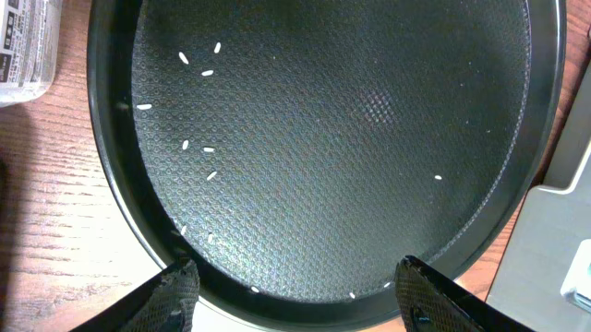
### Determine the left-right offset of the round black tray at (121, 184) from the fingertips. In centimeters, please. Roughly is fine. Leave out the unit. Count right as positive.
-9

### How far past the fingertips, in the pointing direction, is the round black tray at (121, 184)? In centimeters, please. Roughly is fine. Leave out the unit.
7

